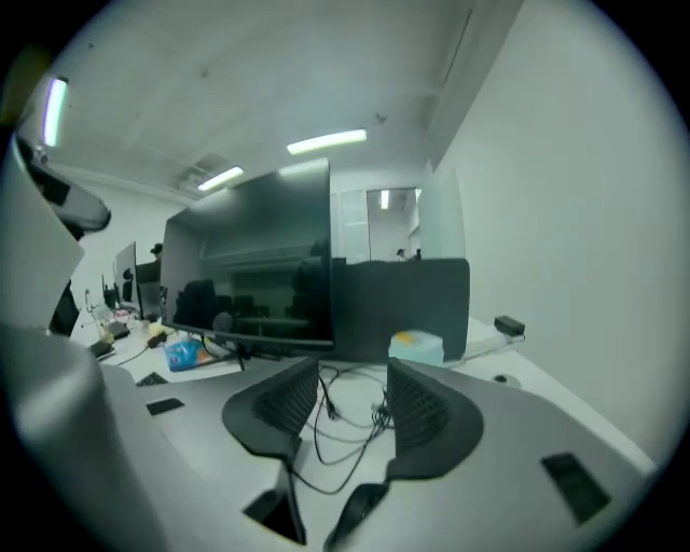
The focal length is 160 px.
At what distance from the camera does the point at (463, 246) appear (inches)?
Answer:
Maybe 67.9 in.
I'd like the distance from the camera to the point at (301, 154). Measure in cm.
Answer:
Close to 308.4 cm.
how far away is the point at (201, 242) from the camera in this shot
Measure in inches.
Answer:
Its depth is about 13.9 in.
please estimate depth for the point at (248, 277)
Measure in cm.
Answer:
Around 31.5 cm.
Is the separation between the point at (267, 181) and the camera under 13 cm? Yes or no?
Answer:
no
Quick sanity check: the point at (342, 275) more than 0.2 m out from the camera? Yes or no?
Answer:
yes
